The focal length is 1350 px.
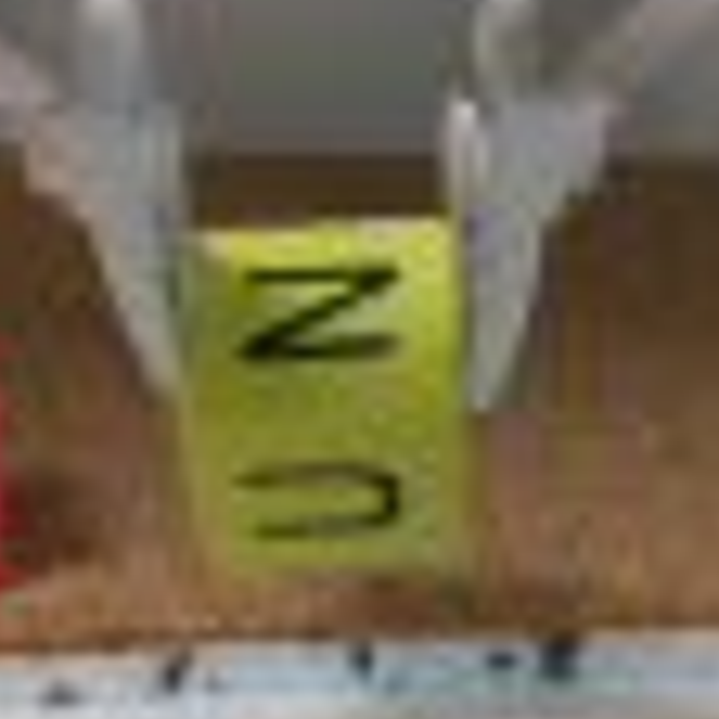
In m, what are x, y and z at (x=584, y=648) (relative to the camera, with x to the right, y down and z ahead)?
(0.039, 0.050, 0.233)

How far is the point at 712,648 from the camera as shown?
0.24m

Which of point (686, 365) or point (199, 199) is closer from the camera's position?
point (686, 365)

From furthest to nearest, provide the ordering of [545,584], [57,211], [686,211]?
[686,211], [57,211], [545,584]

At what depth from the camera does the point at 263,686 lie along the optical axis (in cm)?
22.5

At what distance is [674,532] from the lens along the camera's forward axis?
26.0 centimetres

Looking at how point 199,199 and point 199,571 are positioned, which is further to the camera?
point 199,199

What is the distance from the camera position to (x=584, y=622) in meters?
0.23

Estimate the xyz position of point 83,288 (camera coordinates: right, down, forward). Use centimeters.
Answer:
(-7.2, -1.9, 35.5)

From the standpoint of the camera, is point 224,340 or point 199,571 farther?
point 199,571

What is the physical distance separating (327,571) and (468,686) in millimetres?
31

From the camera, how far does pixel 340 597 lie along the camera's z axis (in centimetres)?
23.2

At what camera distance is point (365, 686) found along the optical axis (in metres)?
0.23

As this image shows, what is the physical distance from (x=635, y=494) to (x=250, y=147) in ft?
0.86

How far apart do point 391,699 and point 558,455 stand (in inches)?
3.10

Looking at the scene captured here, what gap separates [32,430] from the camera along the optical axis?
280 mm

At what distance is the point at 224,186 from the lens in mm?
451

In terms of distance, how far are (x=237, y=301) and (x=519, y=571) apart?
0.320 feet

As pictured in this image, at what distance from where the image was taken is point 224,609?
0.742ft

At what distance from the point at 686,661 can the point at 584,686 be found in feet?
0.06

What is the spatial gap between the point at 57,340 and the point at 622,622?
15.6 cm

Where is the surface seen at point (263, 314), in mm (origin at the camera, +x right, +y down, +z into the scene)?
(-12, -6, 170)

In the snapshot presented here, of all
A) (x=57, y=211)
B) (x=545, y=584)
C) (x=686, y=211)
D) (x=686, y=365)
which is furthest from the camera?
(x=686, y=211)
